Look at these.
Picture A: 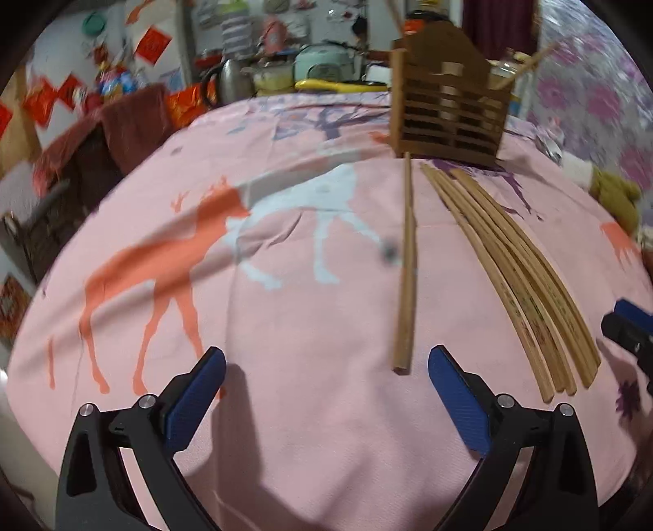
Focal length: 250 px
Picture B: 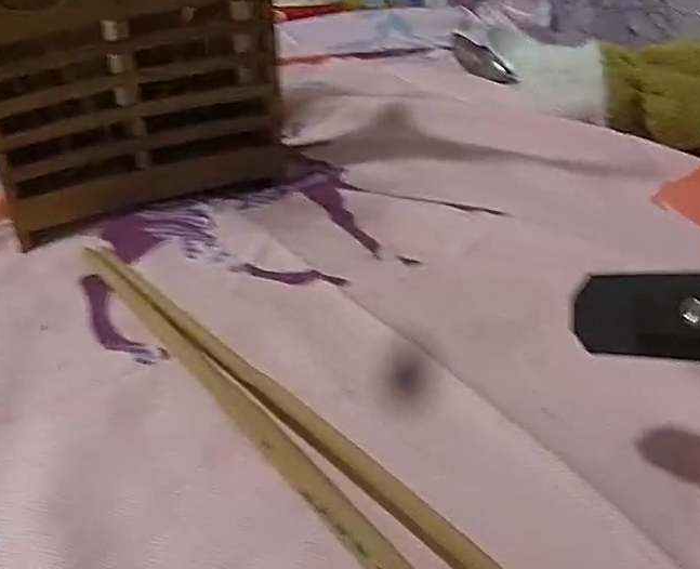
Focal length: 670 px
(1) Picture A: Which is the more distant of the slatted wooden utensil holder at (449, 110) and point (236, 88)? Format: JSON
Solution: {"value": "point (236, 88)"}
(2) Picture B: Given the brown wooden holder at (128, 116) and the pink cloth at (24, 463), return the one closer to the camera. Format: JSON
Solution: {"value": "pink cloth"}
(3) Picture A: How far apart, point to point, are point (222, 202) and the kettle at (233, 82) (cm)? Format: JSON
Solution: {"value_cm": 86.5}
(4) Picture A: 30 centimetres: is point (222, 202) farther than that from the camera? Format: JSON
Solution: {"value": false}
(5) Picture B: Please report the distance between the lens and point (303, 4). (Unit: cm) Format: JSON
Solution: {"value_cm": 76.0}
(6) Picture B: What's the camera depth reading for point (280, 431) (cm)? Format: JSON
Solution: {"value_cm": 17.8}
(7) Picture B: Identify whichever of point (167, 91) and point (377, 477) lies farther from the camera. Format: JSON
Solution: {"value": "point (167, 91)"}
